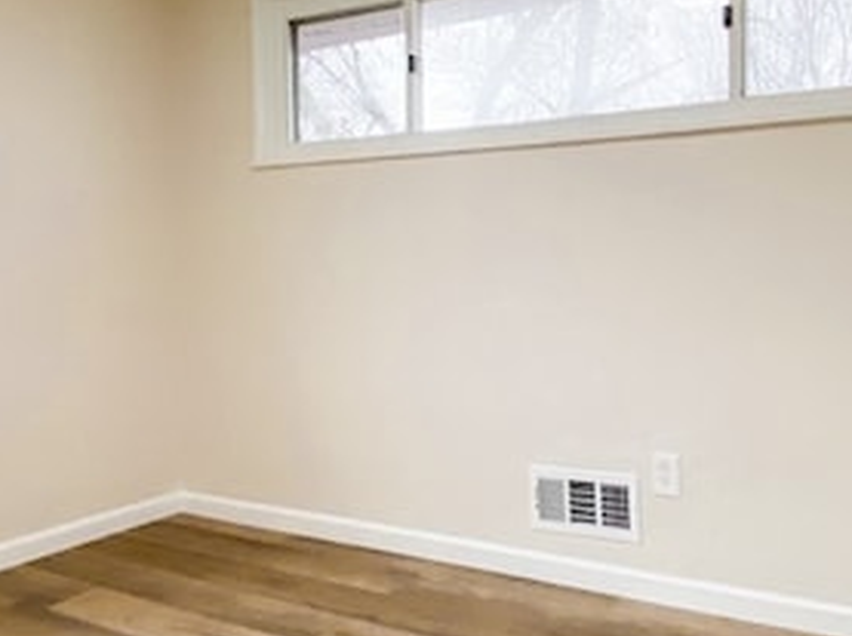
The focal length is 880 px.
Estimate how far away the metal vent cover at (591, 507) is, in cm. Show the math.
Opposite edges: (532, 497), (638, 508)
Real size: about 34.2 cm
Size in pixels = sqrt((638 - 532)^2 + (508 - 497)^2) = 107 px
Distance = focal length * real size / size in pixels = 880 * 34.2 / 107 = 281.3 cm
